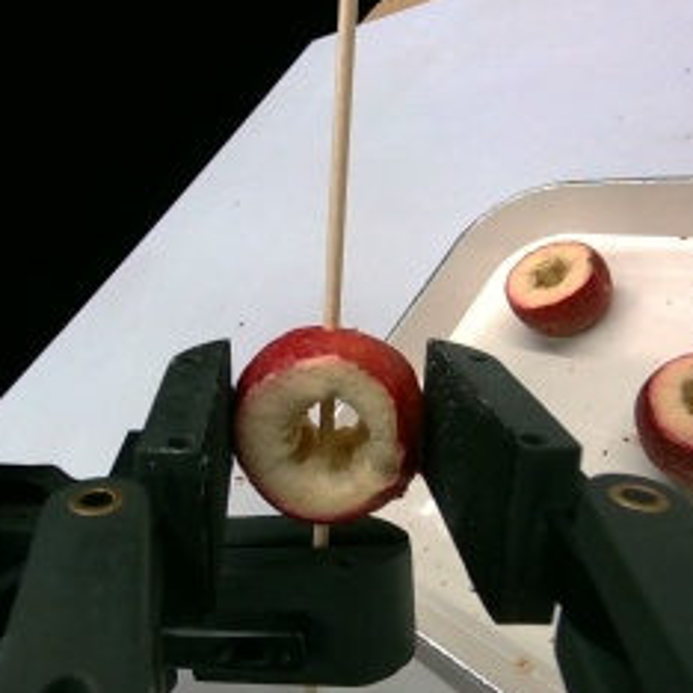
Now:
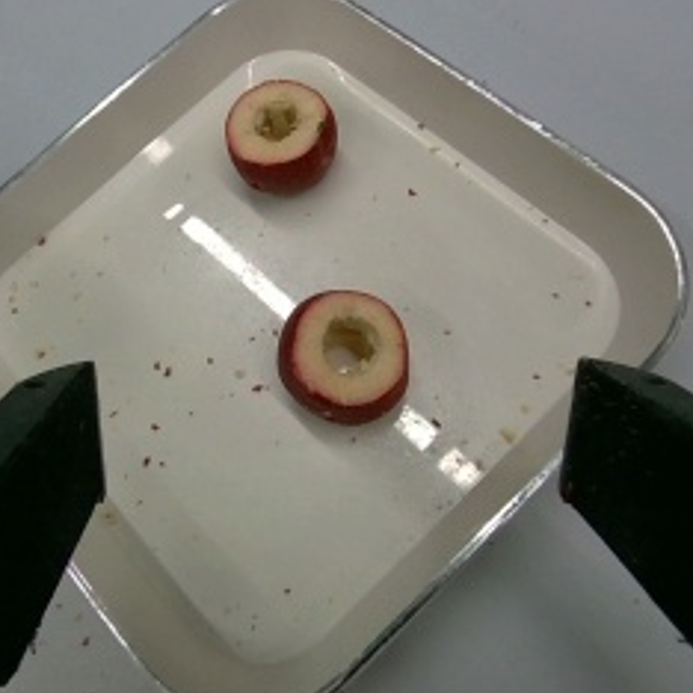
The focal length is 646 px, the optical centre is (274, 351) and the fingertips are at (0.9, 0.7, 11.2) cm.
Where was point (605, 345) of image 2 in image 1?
out of view
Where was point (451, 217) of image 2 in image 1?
out of view
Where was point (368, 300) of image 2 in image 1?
out of view
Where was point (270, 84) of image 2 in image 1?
[531, 254]
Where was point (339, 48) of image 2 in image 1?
[575, 224]
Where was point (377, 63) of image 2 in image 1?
[615, 217]
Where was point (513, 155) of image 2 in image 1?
out of view
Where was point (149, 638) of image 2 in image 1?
out of view
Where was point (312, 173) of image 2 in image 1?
[599, 299]
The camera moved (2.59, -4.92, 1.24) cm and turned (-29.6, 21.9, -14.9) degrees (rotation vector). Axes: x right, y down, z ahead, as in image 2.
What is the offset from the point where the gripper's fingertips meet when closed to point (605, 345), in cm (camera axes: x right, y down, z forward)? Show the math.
Match in image 1: out of view, so can't triangulate
Estimated depth ≈ 15.1 cm
Right of the camera = (x - centre x) * depth / focal length = (605 - 274) * 15.1 / 646 = 7.7 cm
Down from the camera = (y - centre y) * depth / focal length = (345 - 351) * 15.1 / 646 = -0.1 cm
Offset = (right, down, depth) - fingertips = (7.7, -0.1, 15.1) - (0.9, 0.7, 11.2) = (6.8, -0.8, 3.9) cm
Would closing now pinch that exact spot? no
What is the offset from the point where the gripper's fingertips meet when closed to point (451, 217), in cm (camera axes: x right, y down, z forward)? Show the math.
Match in image 1: out of view, so can't triangulate
Estimated depth ≈ 16.9 cm
Right of the camera = (x - centre x) * depth / focal length = (451 - 274) * 16.9 / 646 = 4.6 cm
Down from the camera = (y - centre y) * depth / focal length = (217 - 351) * 16.9 / 646 = -3.5 cm
Offset = (right, down, depth) - fingertips = (4.6, -3.5, 16.9) - (0.9, 0.7, 11.2) = (3.7, -4.2, 5.7) cm
Would closing now pinch that exact spot? no
